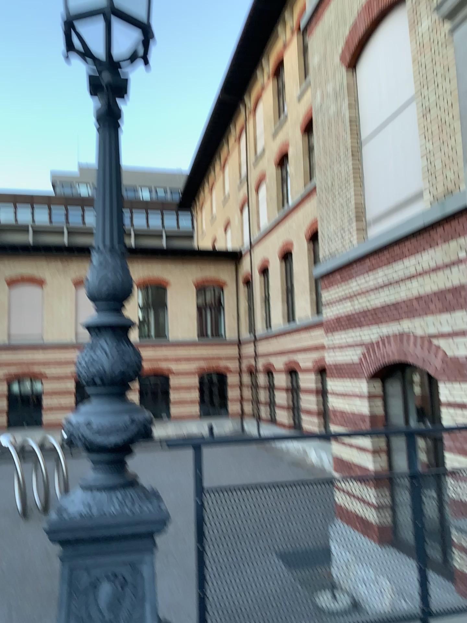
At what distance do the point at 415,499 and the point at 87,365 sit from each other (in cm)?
170

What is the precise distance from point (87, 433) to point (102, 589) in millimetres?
594

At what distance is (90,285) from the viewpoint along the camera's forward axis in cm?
236

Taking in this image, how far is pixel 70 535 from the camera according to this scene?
1990 mm

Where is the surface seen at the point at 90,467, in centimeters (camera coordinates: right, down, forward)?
(-60, 68, 216)

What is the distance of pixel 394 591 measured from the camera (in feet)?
7.98

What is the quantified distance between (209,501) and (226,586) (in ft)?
1.18

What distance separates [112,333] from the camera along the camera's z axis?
227 cm

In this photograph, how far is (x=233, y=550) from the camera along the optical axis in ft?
7.59

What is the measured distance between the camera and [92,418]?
2.13m

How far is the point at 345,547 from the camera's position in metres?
2.45

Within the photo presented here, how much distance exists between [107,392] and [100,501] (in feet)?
1.43

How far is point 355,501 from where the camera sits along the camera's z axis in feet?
8.23

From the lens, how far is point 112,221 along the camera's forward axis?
2.36m

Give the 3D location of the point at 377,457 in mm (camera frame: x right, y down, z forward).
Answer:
(715, 756, 2553)

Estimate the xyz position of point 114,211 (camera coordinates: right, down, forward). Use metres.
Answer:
(-0.54, -0.43, 2.37)
